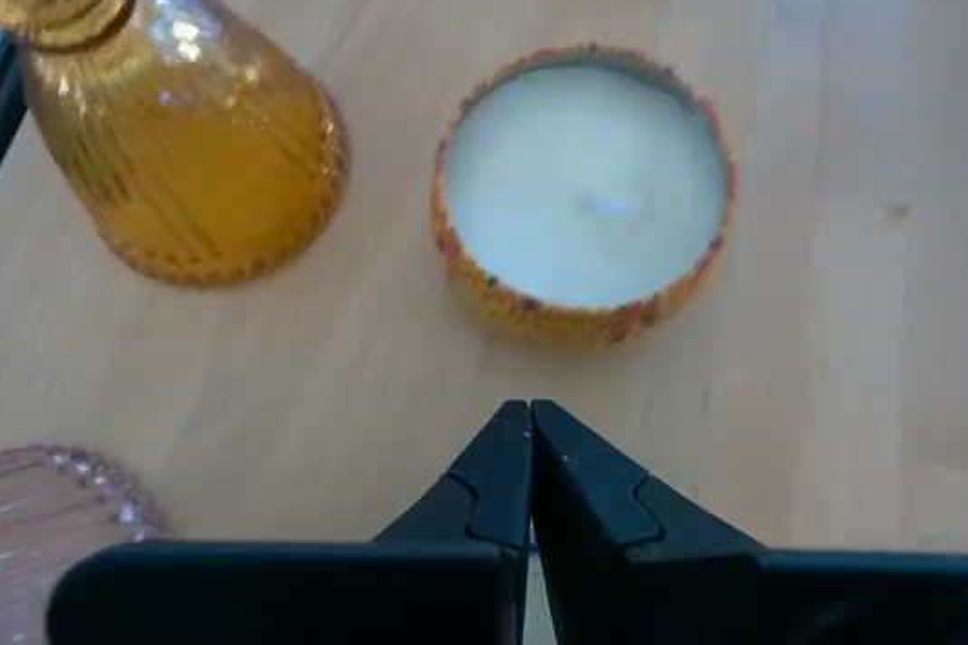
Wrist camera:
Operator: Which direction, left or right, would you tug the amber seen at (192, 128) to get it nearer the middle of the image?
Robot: right
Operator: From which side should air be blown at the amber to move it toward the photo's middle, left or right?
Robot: left
